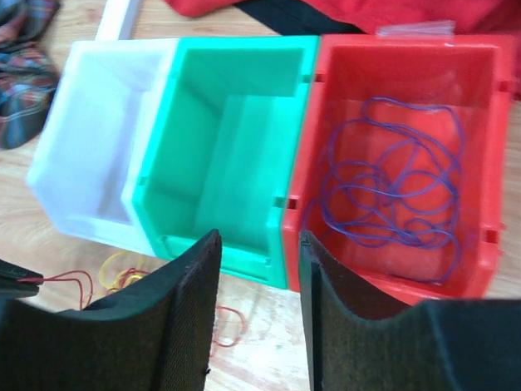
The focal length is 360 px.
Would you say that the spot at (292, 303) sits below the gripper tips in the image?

Yes.

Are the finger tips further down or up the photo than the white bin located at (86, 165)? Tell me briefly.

In the photo, the finger tips appear further down.

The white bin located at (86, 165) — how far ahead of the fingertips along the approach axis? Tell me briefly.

It's 170 millimeters.

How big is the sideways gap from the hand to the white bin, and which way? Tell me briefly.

Probably 185 millimeters left.

